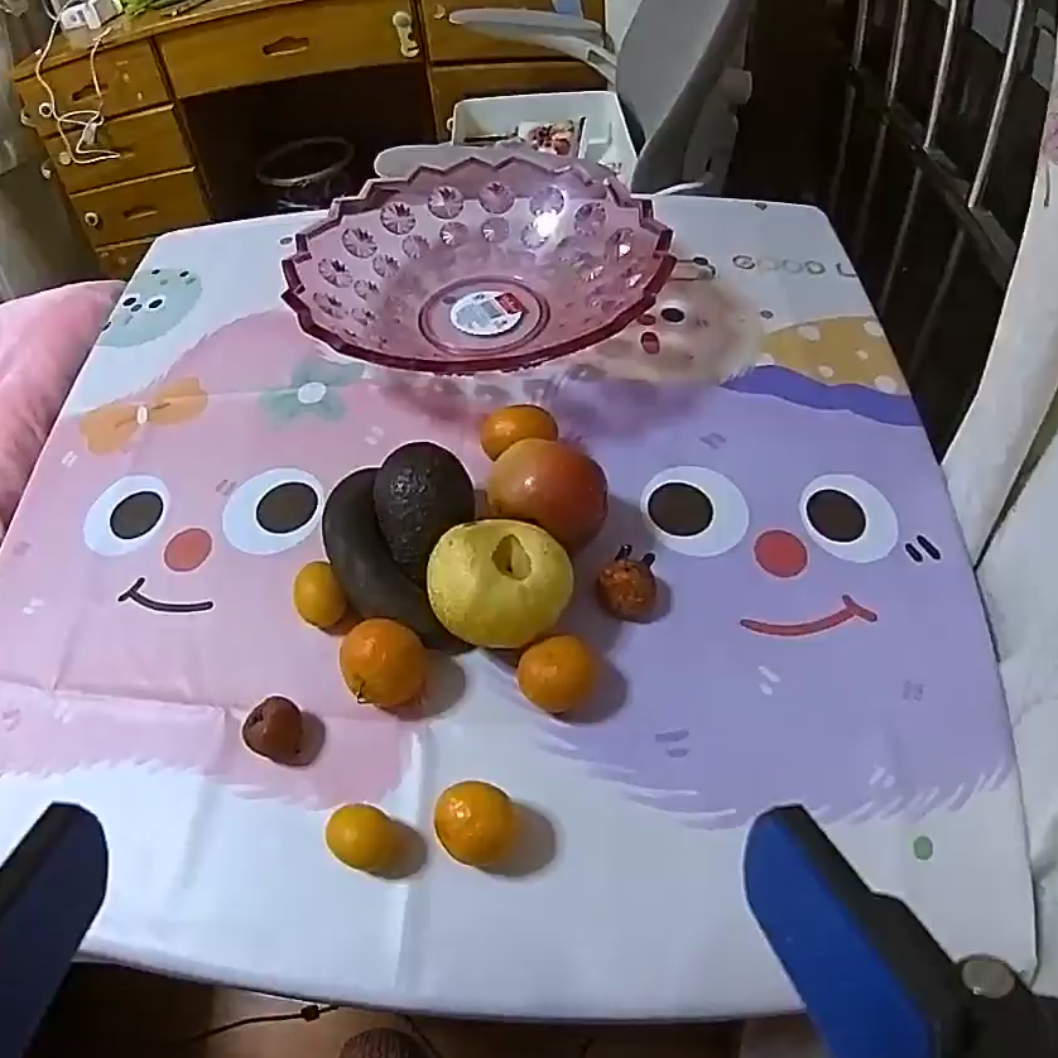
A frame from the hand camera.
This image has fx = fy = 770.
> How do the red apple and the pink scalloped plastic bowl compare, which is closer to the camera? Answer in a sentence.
From the camera's viewpoint, the closer of the red apple and the pink scalloped plastic bowl is the red apple.
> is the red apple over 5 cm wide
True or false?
True
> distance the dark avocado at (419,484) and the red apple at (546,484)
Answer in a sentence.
A straight line from the dark avocado at (419,484) to the red apple at (546,484) would be 7.0 cm long.
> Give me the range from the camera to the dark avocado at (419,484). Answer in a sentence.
Along the camera's viewing axis, the dark avocado at (419,484) is 42.2 cm out.
